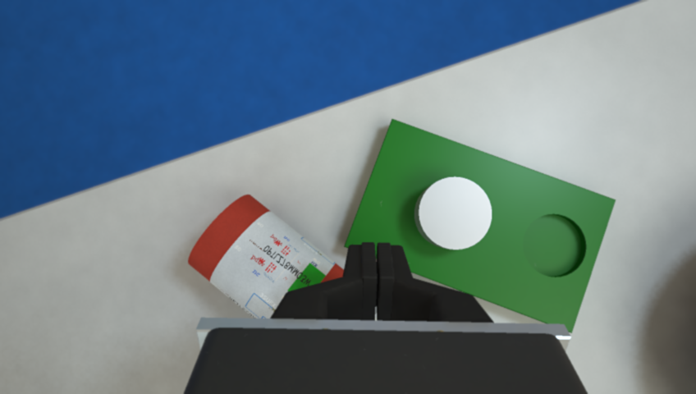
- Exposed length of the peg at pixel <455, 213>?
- Roughly 1.8 centimeters
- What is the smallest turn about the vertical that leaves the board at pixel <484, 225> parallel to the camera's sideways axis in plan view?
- Roughly 21 deg
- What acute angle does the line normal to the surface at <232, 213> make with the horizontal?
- Roughly 56 deg
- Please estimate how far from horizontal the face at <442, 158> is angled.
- Roughly 0 deg
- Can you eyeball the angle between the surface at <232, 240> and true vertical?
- Roughly 81 deg
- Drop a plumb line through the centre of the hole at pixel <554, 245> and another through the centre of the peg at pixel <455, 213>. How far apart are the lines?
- Roughly 6.1 centimeters
